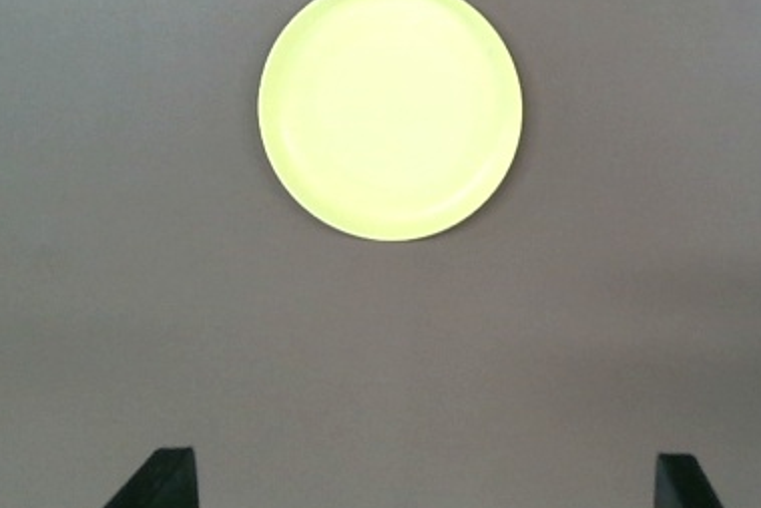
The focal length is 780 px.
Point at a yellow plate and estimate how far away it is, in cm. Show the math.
Position in the image: (390, 93)
Edge pixels: (260, 109), (521, 109)
Apparent span = 521 - 260 = 261 px
True span ~ 18.5 cm
Depth = focal length * true span / apparent span = 780 * 18.5 / 261 = 55.3 cm
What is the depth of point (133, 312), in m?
0.580
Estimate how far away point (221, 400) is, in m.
0.592
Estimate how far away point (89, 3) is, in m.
0.548
